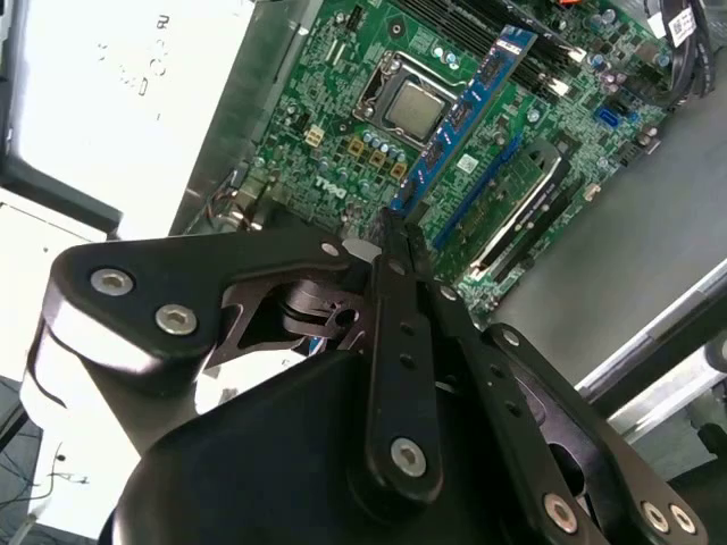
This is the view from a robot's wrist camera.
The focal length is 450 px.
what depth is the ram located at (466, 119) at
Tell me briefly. The estimated depth of the ram located at (466, 119) from the camera is 6.9 inches.
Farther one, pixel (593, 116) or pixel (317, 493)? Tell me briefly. Out of pixel (593, 116) and pixel (317, 493), the one further from the camera is pixel (593, 116).
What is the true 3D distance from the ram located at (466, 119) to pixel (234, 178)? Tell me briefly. From the ram located at (466, 119) to pixel (234, 178) it is 8.7 inches.
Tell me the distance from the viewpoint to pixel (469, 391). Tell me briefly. Pixel (469, 391) sits 3.6 inches from the camera.
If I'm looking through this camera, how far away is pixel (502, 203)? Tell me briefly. The range from the camera to pixel (502, 203) is 11.7 inches.
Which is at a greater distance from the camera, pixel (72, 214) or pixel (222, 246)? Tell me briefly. Between pixel (72, 214) and pixel (222, 246), the more distant from the lens is pixel (72, 214).
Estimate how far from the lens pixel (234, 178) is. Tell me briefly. In camera coordinates, pixel (234, 178) has a depth of 13.7 inches.
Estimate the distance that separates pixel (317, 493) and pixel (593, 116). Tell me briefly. As the crow flies, pixel (317, 493) to pixel (593, 116) is 13.2 inches.
